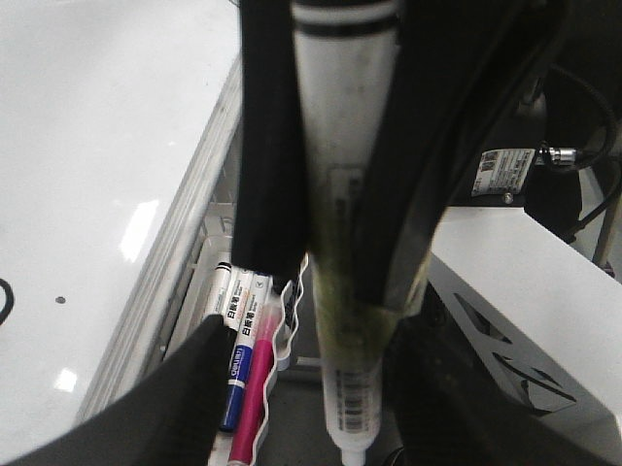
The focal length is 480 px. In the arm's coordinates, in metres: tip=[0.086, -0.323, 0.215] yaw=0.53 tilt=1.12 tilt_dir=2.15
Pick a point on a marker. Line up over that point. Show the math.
Marker: pixel (243, 353)
Where the gripper would land: (309, 349)
Error right in the picture ≈ -0.070 m
Error up in the picture ≈ 0.127 m
Picture right, in the arm's axes = (cos(yaw), sin(yaw)) = (cos(0.53), sin(0.53)) = (0.863, 0.506)
Picture up, in the arm's axes = (-sin(yaw), cos(yaw)) = (-0.506, 0.863)
Move = error right × picture right + error up × picture up = -0.070 × (0.863, 0.506) + 0.127 × (-0.506, 0.863) = (-0.125, 0.074) m
Target = tip + move = (0.086, -0.323) + (-0.125, 0.074) = (-0.039, -0.249) m
Distance to move = √((-0.125)² + 0.074²) = 0.145 m
Already lined up (within 0.02 m)? 0.145 ≥ 0.02, so no
